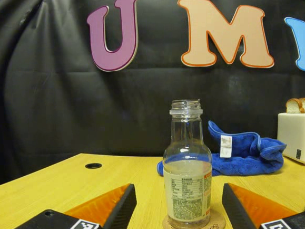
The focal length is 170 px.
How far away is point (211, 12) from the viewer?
18.30 inches

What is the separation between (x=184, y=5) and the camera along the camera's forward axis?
1.574 feet

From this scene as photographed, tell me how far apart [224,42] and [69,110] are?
61.0 centimetres

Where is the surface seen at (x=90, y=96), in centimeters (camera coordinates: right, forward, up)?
(-22.1, 56.9, 7.0)

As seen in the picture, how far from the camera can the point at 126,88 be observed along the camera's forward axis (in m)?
0.545

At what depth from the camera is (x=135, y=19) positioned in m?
0.509

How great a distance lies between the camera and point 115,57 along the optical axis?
53.3 centimetres

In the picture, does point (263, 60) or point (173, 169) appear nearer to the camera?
point (173, 169)

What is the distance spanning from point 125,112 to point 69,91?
0.247 meters

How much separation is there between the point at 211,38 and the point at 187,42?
0.273 feet

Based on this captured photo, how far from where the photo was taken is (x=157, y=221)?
0.204 m

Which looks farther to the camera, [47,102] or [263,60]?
[47,102]

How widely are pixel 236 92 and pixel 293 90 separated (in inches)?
9.27

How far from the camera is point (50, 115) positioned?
0.593 m

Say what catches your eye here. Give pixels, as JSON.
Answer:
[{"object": "blue cloth", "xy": [245, 157]}, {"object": "water bottle", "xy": [188, 169]}]

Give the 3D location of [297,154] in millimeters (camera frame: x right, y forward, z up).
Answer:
(376, 311, -124)

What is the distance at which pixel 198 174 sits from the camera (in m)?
0.157

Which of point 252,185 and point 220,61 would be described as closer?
point 252,185
